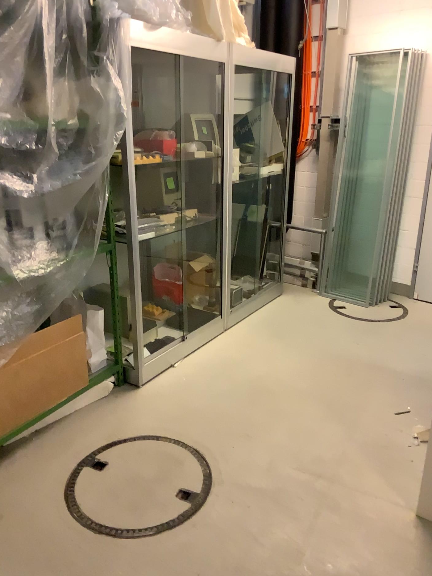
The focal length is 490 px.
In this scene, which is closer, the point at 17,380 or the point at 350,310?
the point at 17,380

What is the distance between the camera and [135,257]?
2.89m

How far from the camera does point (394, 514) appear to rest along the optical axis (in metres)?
2.03

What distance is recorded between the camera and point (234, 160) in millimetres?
3447

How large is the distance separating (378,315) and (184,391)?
1910 millimetres

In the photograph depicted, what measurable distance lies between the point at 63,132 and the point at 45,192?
31 centimetres

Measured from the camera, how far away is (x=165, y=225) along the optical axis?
3.12 m

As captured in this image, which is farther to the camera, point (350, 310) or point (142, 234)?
point (350, 310)

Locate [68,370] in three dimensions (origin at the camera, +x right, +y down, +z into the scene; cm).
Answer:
(-78, 44, 261)

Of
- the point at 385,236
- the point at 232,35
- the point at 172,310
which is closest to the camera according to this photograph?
the point at 232,35

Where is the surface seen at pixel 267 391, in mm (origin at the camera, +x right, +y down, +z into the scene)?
(307, 619, 2947)

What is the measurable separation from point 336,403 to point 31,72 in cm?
229

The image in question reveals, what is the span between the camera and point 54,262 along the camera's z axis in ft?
7.72

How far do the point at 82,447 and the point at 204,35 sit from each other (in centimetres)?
254

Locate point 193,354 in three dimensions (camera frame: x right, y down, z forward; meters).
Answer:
(-0.16, 0.46, 3.38)

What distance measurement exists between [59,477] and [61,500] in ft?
0.50

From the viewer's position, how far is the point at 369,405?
2.78 metres

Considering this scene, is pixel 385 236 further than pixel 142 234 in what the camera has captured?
Yes

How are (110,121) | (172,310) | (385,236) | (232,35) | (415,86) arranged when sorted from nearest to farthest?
(110,121), (232,35), (172,310), (415,86), (385,236)

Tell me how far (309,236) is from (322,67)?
155 centimetres

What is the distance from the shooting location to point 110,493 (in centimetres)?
214

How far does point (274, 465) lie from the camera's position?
232cm

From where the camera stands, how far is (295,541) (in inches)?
75.3
